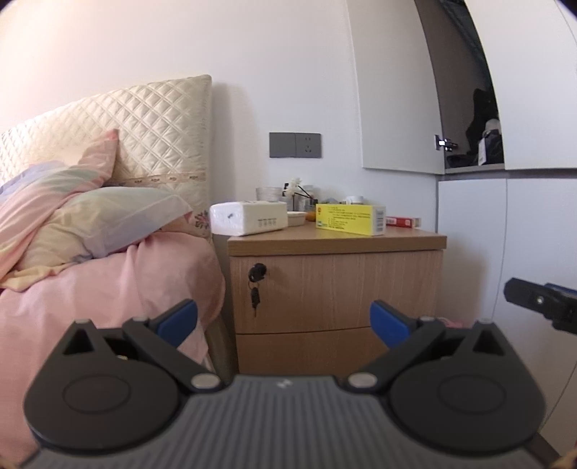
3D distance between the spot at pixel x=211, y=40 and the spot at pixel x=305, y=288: 36.5 inches.
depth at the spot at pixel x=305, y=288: 17.8 inches.
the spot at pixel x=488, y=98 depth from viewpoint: 29.3 inches.
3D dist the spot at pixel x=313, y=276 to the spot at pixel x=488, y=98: 41.8 inches.
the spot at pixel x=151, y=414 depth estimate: 1.7 inches.
